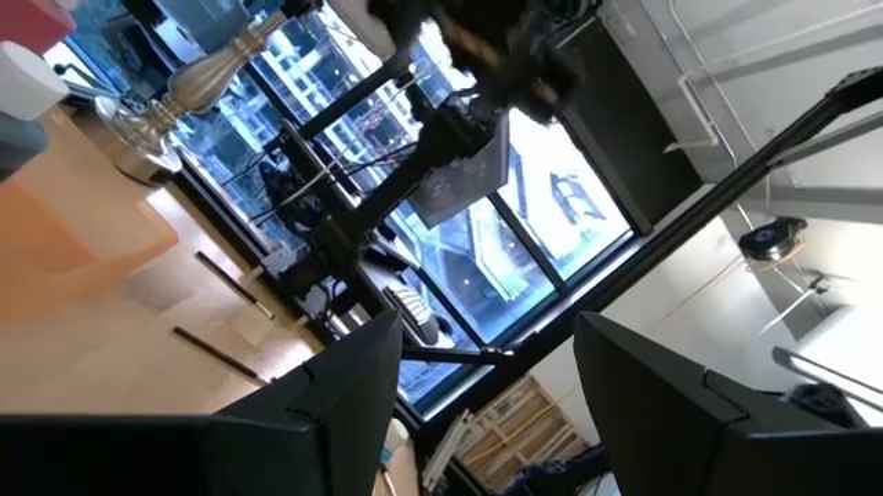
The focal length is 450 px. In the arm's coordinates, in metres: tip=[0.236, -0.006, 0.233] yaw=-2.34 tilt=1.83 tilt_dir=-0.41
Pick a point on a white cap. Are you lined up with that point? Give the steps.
White cap: at (35, 90)
Going straight down, the gripper lands: below the image
Gap right in the image ≈ -0.197 m
Gap up in the image ≈ 0.077 m
Image right, in the arm's axes = (cos(yaw), sin(yaw)) = (cos(-2.34), sin(-2.34)) = (-0.696, -0.718)
Image up, in the arm's axes = (-sin(yaw), cos(yaw)) = (0.718, -0.696)
Move = gap right × image right + gap up × image up = -0.197 × (-0.696, -0.718) + 0.077 × (0.718, -0.696) = (0.192, 0.088) m
Target = tip + move = (0.236, -0.006) + (0.192, 0.088) = (0.428, 0.082) m
Distance to move = √(0.192² + 0.088²) = 0.211 m
Lined up (within 0.02 m)? 0.211 ≥ 0.02, so no
